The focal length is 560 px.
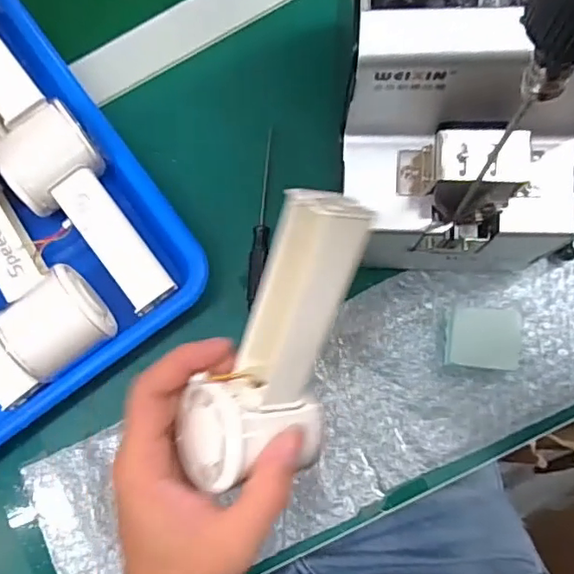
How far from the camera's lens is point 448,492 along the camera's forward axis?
0.51 metres

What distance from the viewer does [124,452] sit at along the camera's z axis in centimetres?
25.7

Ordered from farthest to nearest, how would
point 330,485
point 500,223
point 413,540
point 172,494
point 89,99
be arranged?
point 413,540 → point 89,99 → point 330,485 → point 500,223 → point 172,494

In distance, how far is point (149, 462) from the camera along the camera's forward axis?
0.26 meters

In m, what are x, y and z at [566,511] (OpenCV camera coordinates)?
(0.432, 0.357, 0.892)

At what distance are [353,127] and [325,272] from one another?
0.12 meters

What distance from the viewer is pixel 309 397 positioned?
28.6 centimetres

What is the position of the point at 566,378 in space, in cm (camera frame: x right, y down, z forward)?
(17.4, 6.1, 37.2)

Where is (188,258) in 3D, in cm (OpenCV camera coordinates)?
(-6.7, -1.6, 37.3)

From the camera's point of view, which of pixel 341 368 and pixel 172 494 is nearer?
pixel 172 494

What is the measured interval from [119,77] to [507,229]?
28.2 centimetres

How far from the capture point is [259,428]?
10.20 inches

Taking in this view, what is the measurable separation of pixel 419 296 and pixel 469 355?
0.167 ft

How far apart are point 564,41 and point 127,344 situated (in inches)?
10.74

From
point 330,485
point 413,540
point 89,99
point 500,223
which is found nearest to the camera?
point 500,223

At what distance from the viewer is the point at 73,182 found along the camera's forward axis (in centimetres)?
37.2

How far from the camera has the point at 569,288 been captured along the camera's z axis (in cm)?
39.1

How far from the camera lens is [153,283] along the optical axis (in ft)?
1.21

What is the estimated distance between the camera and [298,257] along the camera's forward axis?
0.807 feet

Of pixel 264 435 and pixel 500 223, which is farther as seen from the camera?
pixel 500 223

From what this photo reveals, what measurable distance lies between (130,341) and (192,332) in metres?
0.05

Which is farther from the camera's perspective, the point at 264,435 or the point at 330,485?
the point at 330,485

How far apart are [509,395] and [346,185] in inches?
6.77
